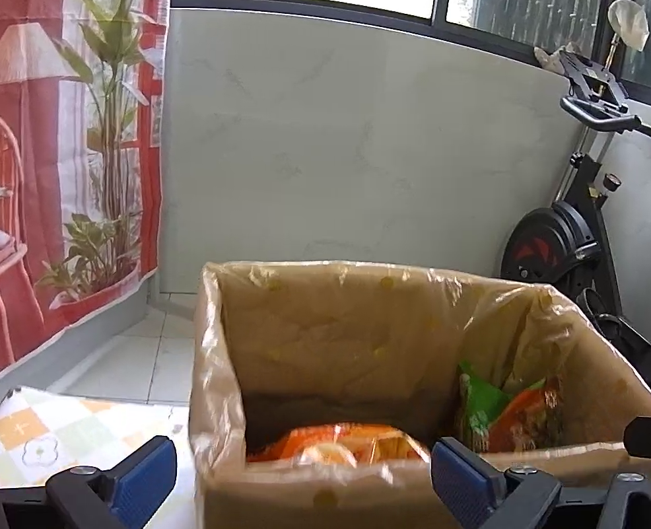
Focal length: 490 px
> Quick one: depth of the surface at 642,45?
1415mm.
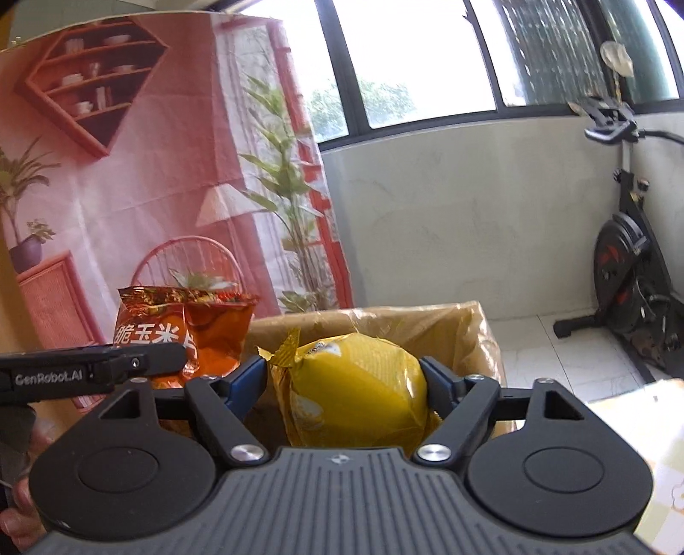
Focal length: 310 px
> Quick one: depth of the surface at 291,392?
113mm.
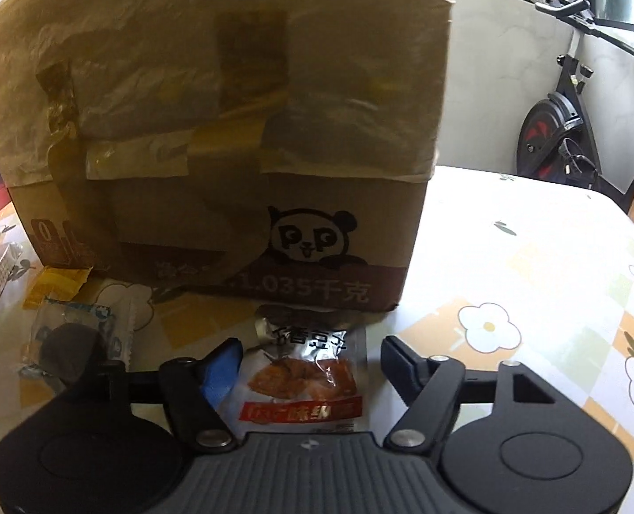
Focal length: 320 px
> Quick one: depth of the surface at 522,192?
327mm.
